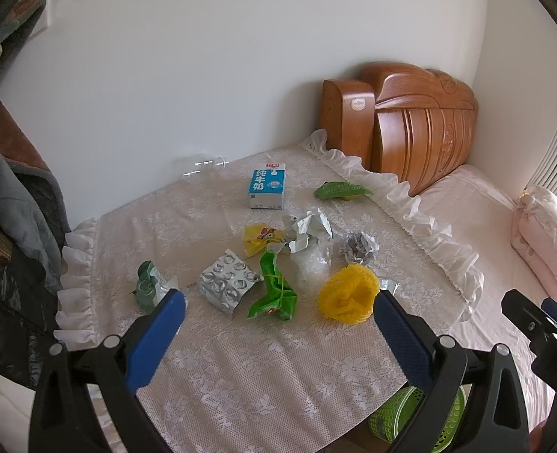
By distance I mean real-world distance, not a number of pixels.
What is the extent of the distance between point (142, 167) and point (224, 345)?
416 millimetres

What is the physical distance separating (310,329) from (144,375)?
0.26 meters

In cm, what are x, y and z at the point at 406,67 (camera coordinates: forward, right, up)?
(55.3, 42.6, 53.6)

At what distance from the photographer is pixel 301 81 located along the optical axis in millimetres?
513

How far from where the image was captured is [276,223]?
41.6cm

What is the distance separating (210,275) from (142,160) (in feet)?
1.08

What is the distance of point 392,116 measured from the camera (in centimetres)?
59.9

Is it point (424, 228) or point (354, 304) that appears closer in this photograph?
point (354, 304)

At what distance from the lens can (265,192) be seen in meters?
0.42

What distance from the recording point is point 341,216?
1.398ft

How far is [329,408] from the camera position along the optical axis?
0.702ft

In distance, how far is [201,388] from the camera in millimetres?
230

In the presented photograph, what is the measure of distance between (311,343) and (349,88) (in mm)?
561

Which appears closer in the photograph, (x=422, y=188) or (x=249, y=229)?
(x=249, y=229)

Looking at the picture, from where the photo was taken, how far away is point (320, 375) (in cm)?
24.5

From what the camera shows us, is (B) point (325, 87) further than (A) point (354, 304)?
Yes

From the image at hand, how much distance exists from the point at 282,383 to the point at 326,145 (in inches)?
22.20

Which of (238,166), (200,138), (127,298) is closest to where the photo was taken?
(127,298)

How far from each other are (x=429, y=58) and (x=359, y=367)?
113.7 centimetres

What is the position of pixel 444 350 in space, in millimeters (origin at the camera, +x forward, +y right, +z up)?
(58, 60, -44)

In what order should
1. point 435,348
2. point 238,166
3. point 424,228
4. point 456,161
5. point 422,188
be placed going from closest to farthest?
point 435,348 → point 424,228 → point 238,166 → point 422,188 → point 456,161

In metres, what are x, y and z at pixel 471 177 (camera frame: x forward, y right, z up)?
(1.127, 1.294, 0.337)

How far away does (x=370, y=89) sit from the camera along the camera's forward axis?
0.52 meters
